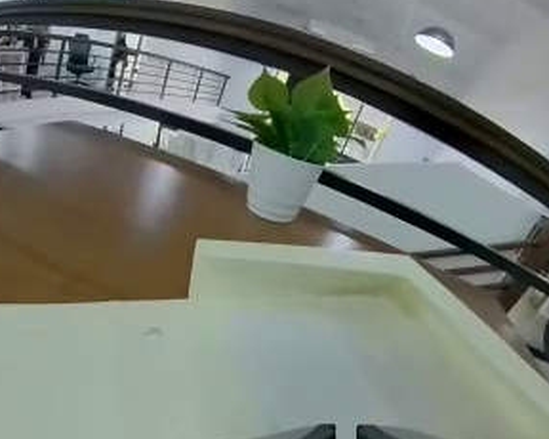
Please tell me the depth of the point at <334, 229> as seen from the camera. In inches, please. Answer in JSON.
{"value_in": 18.7}
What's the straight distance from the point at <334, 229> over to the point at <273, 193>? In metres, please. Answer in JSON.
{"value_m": 0.133}
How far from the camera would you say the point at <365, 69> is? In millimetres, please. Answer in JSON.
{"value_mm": 479}
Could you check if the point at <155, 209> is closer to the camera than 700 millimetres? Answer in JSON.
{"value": true}
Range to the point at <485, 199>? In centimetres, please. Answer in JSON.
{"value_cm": 178.2}
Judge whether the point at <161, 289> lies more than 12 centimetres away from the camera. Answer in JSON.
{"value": true}
